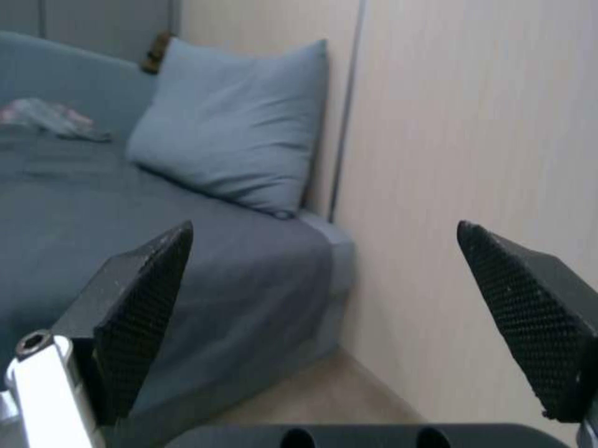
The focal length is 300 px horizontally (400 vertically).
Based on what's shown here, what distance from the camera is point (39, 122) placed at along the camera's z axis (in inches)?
56.12

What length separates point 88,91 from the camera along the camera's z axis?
1.46m

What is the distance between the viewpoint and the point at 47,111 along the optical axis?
1426 mm

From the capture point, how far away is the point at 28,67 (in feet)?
4.46

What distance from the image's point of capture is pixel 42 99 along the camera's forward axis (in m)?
1.41

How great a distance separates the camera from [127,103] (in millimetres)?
1531
